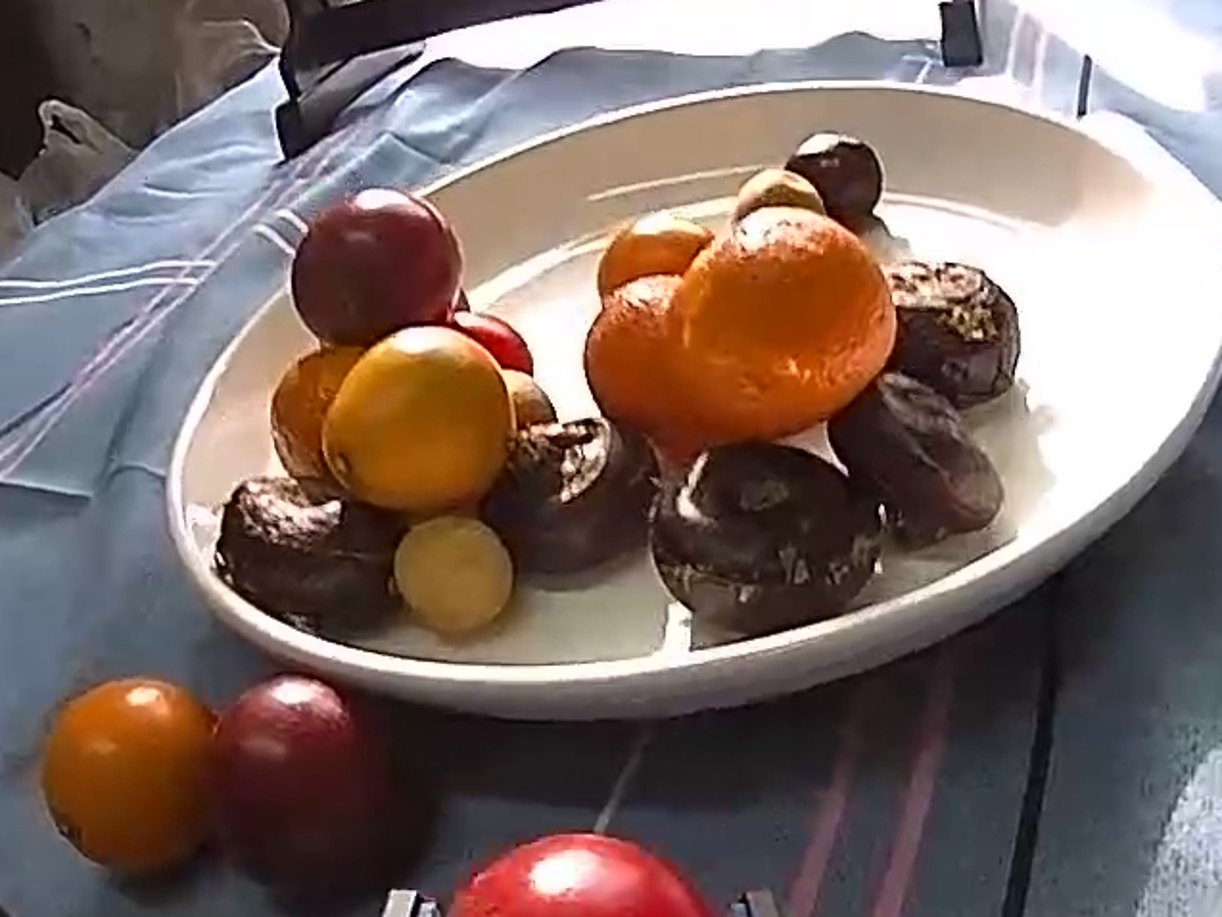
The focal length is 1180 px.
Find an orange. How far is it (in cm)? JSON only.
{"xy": [785, 323], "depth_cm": 20.6}
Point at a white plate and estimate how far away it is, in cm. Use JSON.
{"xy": [1105, 261], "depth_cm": 26.5}
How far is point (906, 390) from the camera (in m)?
0.224
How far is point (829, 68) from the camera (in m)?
0.471
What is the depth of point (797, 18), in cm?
53.6
